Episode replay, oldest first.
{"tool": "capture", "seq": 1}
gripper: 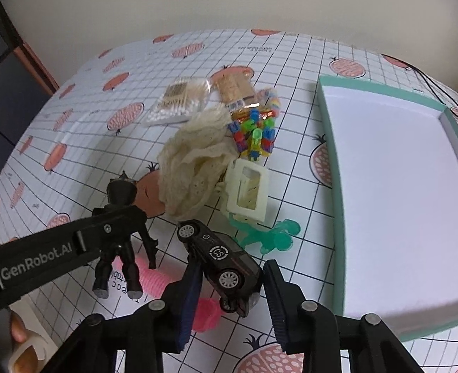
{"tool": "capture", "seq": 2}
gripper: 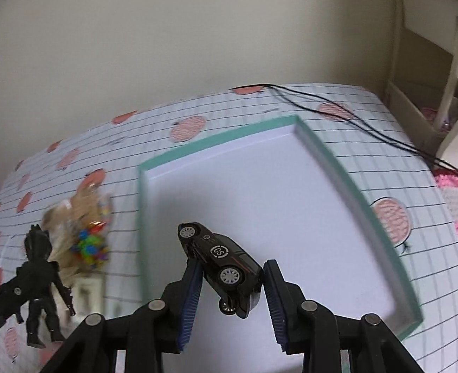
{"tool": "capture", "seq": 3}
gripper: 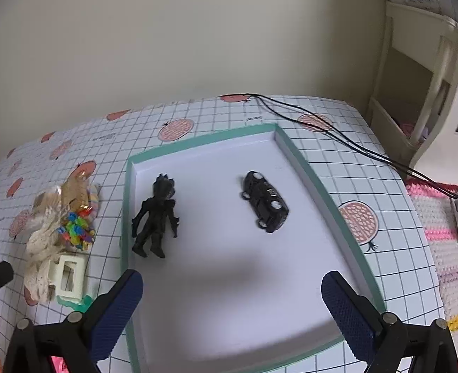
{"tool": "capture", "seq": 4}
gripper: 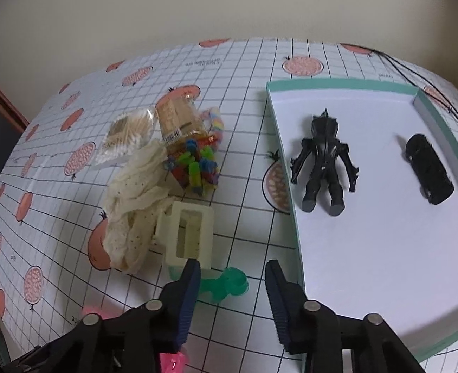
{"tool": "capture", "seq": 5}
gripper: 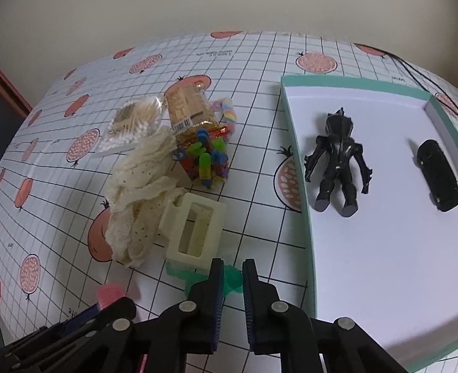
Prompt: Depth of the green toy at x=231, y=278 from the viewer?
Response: 14.0 cm.

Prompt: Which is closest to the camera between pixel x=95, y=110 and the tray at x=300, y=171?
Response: The tray at x=300, y=171.

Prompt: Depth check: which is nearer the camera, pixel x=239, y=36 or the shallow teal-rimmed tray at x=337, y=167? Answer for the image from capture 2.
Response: The shallow teal-rimmed tray at x=337, y=167.

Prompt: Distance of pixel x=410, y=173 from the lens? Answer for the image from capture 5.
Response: 16.6 cm.

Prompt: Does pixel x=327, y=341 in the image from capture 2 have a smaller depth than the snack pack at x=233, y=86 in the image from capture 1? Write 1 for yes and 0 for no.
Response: 1

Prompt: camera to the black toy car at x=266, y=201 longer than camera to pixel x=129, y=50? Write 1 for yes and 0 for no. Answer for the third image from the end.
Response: 0

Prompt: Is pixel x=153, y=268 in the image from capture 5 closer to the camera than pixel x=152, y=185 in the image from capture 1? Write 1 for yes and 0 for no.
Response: 1

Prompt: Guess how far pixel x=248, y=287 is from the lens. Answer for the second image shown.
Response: 9.9 cm.

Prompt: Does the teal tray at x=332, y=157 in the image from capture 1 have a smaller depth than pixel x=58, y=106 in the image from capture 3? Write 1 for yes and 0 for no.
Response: 1

